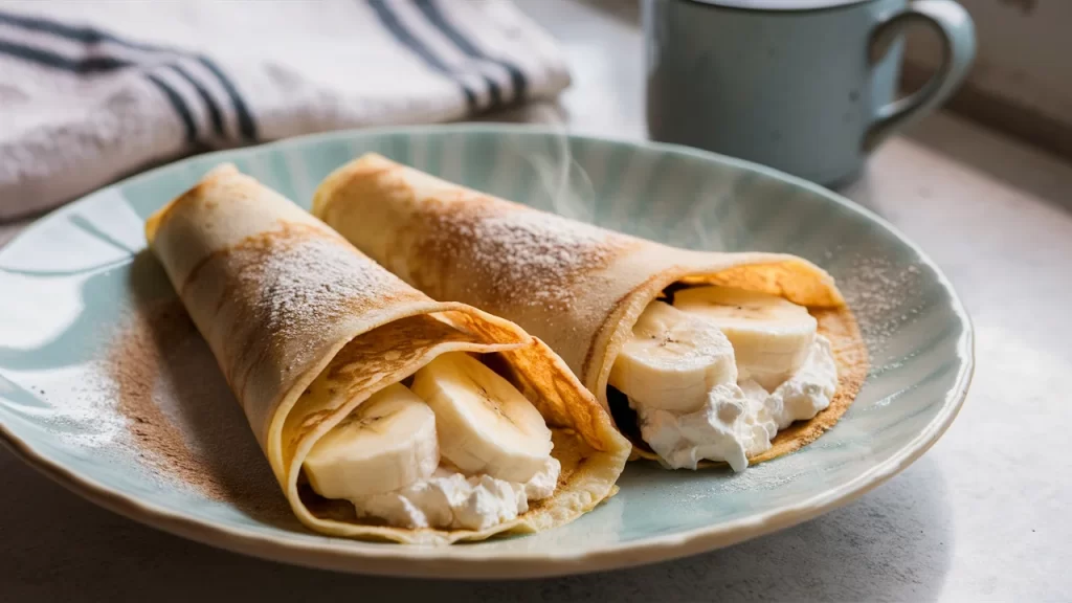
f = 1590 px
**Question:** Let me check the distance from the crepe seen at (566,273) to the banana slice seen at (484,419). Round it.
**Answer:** 6 centimeters.

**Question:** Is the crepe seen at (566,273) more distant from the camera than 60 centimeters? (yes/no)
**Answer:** No.

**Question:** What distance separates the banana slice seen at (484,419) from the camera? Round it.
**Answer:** 39 centimeters.

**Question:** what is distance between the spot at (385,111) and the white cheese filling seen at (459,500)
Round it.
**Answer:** 28 centimeters.

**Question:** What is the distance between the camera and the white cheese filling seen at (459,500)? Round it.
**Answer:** 38 centimeters.

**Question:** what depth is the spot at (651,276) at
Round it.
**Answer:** 43 centimeters.

